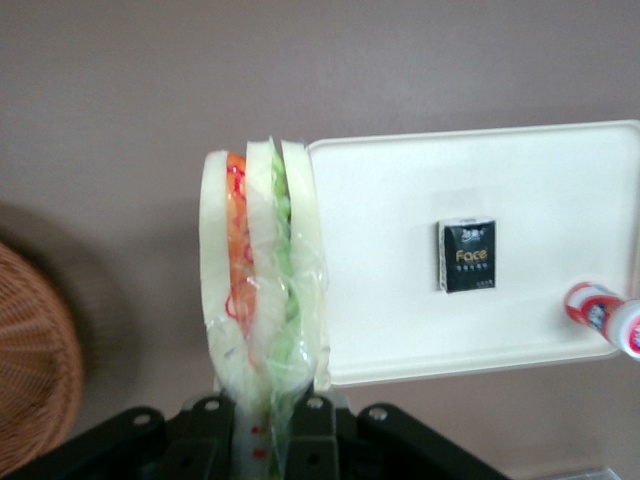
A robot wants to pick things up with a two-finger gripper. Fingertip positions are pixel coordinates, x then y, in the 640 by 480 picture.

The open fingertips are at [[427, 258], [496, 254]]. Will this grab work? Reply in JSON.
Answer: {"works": true}

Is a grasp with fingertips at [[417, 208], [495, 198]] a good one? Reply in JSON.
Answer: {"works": false, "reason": "misses"}

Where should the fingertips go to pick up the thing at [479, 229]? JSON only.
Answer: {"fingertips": [[424, 259], [499, 244]]}

